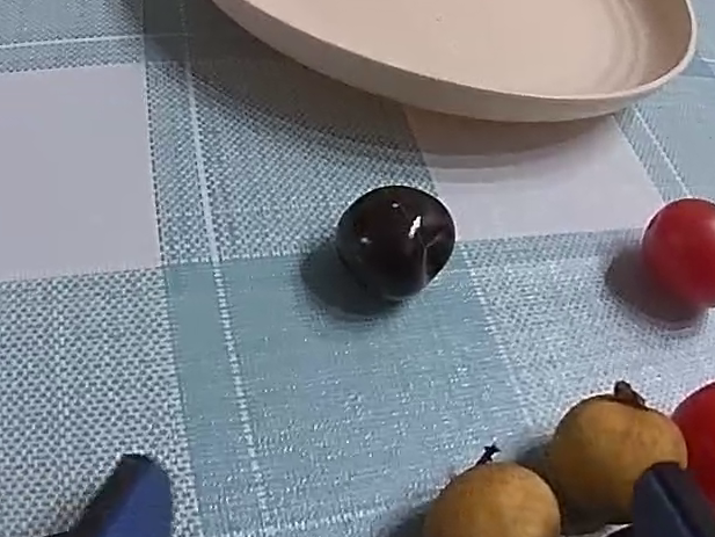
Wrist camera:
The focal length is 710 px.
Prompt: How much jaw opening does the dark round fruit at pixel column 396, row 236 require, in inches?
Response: about 1.1 in

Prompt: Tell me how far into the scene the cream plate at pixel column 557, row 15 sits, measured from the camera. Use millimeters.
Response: about 278 mm

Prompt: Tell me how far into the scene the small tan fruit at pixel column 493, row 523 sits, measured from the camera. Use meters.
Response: about 0.130 m

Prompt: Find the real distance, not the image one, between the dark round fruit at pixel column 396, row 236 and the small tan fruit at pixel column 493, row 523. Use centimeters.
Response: about 7.0 cm

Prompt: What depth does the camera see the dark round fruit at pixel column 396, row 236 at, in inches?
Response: about 6.6 in

